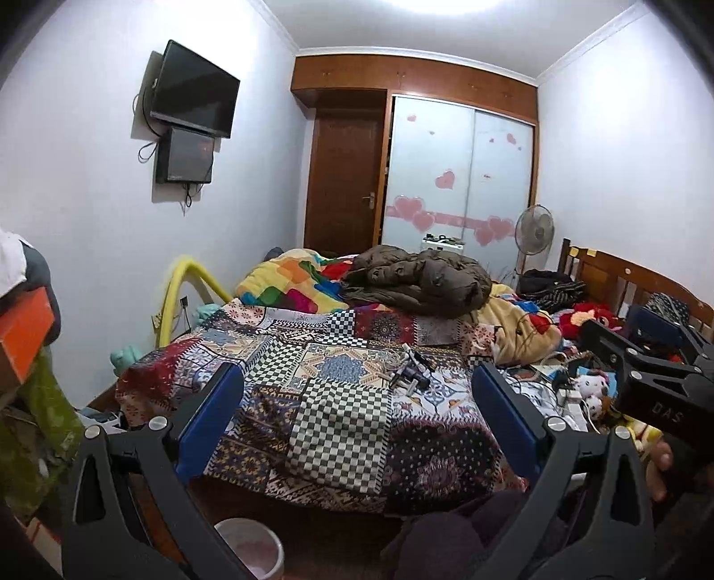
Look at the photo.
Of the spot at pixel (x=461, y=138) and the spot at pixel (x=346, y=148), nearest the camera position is the spot at pixel (x=461, y=138).
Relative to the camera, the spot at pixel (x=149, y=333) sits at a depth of 1.12 m.
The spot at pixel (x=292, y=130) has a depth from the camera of 2.53 m.
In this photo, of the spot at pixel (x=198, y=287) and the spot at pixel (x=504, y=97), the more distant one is the spot at pixel (x=504, y=97).
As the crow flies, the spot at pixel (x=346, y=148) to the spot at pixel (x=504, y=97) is 1.89 m.
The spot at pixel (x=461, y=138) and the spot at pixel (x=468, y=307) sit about 2.11 m from each other.
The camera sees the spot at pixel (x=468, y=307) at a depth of 0.84 m.
